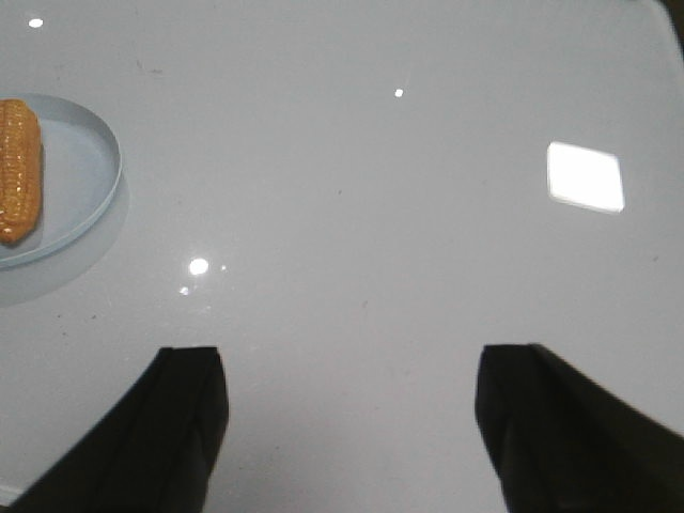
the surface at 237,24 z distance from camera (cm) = 61.5
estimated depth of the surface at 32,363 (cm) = 35.8
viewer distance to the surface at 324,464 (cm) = 34.7
